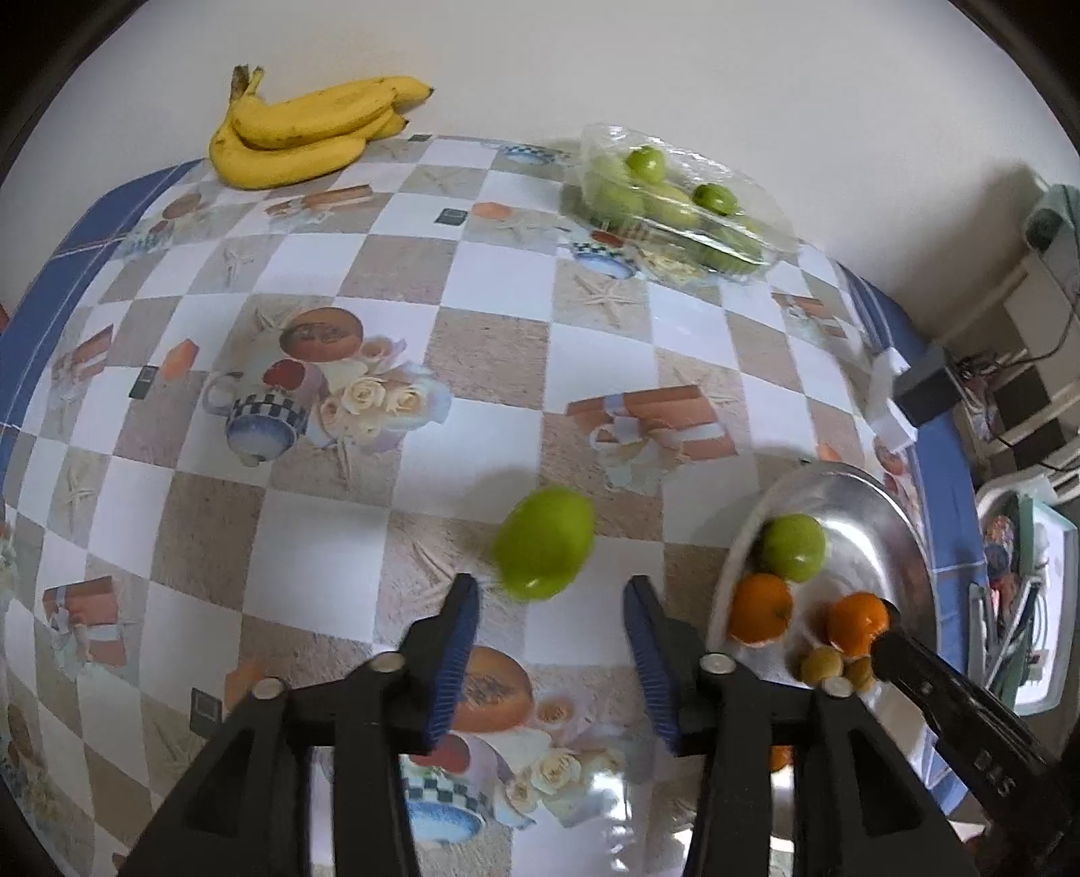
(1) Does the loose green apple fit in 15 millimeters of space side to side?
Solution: No
